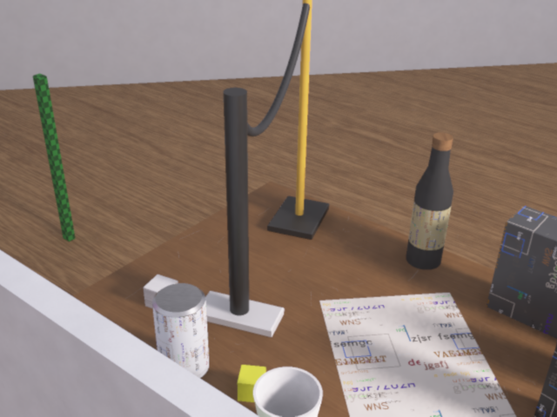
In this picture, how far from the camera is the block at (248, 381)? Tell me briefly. I'd say 81.6 centimetres.
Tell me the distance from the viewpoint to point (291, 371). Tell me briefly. Somewhere near 76.5 centimetres.
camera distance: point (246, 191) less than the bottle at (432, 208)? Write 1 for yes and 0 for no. 1
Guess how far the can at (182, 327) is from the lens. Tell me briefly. Close to 79.9 centimetres.
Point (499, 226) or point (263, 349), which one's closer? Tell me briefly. Closer: point (263, 349)
